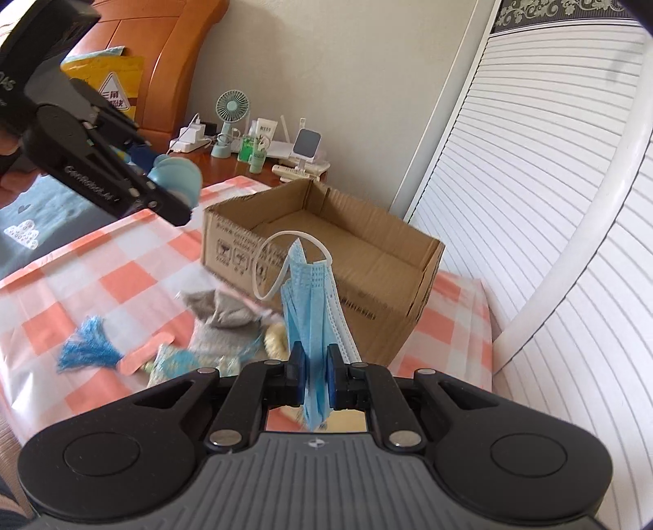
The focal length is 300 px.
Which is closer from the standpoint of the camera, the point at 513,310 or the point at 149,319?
the point at 149,319

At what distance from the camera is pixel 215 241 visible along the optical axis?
0.33m

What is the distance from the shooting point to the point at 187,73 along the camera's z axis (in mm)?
713

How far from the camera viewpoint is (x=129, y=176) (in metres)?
0.14

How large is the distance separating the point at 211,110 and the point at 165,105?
0.759ft

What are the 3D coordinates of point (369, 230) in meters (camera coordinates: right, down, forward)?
(0.088, -0.084, 0.502)

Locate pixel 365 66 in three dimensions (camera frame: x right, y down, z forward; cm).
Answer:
(16.3, -71.2, 82.2)

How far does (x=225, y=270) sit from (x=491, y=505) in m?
0.34

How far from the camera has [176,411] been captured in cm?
6.2

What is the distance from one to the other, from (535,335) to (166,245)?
0.52 metres

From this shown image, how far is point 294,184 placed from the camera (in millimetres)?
471

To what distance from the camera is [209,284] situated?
344 millimetres

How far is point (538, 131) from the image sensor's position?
17.02 inches

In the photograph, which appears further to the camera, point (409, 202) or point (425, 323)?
point (409, 202)

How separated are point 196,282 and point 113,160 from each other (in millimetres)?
220

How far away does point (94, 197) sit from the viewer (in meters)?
0.13

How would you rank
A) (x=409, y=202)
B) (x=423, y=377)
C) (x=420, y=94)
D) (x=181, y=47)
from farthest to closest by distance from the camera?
(x=409, y=202)
(x=420, y=94)
(x=181, y=47)
(x=423, y=377)

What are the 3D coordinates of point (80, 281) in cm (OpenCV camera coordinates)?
(-27.6, 0.1, 27.7)

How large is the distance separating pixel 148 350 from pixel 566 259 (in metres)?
0.50

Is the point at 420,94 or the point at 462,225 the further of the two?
the point at 420,94

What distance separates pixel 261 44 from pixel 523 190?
0.91 meters

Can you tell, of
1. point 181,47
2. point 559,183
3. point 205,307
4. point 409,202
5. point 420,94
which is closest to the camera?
point 205,307

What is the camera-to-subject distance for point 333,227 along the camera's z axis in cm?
51.6
